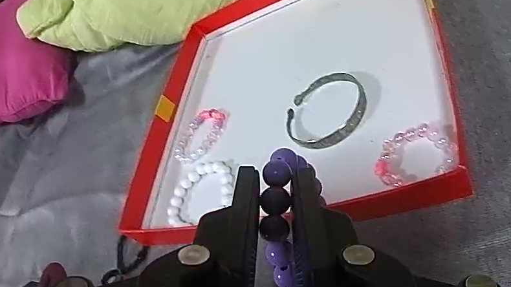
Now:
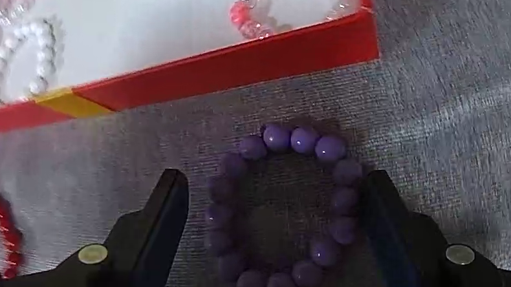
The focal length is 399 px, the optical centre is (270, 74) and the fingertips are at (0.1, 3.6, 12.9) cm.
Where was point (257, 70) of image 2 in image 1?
[393, 207]
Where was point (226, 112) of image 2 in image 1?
[371, 234]
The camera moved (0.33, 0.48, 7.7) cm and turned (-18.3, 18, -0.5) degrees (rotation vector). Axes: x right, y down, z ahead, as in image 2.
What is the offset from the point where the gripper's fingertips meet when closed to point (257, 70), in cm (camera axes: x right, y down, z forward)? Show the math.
Same point in image 1: (393, 207)
Lens distortion: too large to triangulate
Estimated depth ≈ 14.1 cm
Right of the camera = (x − centre x) × depth ÷ focal length = (257 − 270) × 14.1 ÷ 399 = -0.5 cm
Down from the camera = (y − centre y) × depth ÷ focal length = (70 − 74) × 14.1 ÷ 399 = -0.1 cm
From the fingertips = (right, down, depth) − fingertips = (-0.5, -0.1, 14.1) − (0.1, 3.6, 12.9) = (-0.6, -3.7, 1.2) cm
Would closing now pinch that exact spot? no
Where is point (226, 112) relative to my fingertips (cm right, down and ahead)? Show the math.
Same point in image 1: (371, 234)
Lens distortion: too large to triangulate
Estimated depth ≈ 15.0 cm
Right of the camera = (x − centre x) × depth ÷ focal length = (226 − 270) × 15.0 ÷ 399 = -1.7 cm
Down from the camera = (y − centre y) × depth ÷ focal length = (112 − 74) × 15.0 ÷ 399 = 1.4 cm
From the fingertips = (right, down, depth) − fingertips = (-1.7, 1.4, 15.0) − (0.1, 3.6, 12.9) = (-1.8, -2.2, 2.1) cm
Would closing now pinch that exact spot? no
